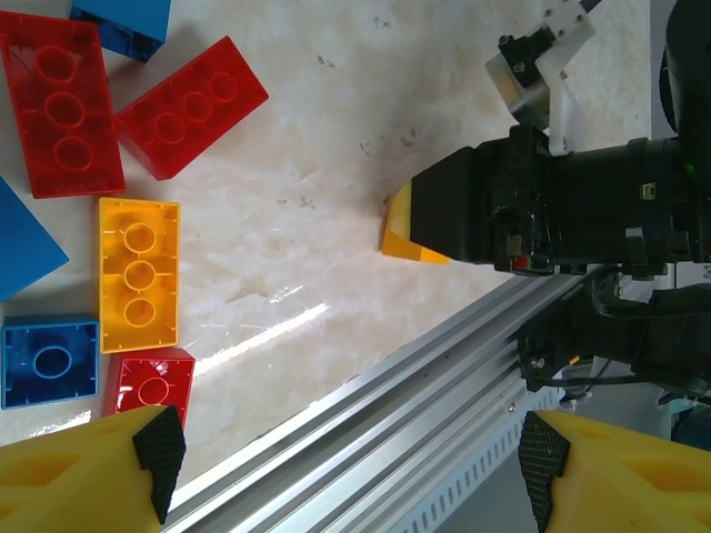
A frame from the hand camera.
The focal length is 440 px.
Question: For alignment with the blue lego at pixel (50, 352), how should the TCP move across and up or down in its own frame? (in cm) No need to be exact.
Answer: Aligning the claw with the blue lego at pixel (50, 352) in the tool frame takes 12 cm left and 3 cm down.

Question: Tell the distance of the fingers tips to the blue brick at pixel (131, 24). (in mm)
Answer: The blue brick at pixel (131, 24) is 167 mm away.

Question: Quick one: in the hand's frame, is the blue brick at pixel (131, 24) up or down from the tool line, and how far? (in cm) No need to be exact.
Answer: The up/down move of the end effector in its own frame that lines it up with the blue brick at pixel (131, 24) is 8 cm up.

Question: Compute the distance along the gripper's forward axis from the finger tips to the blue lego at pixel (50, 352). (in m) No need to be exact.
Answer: Approx. 0.07 m.

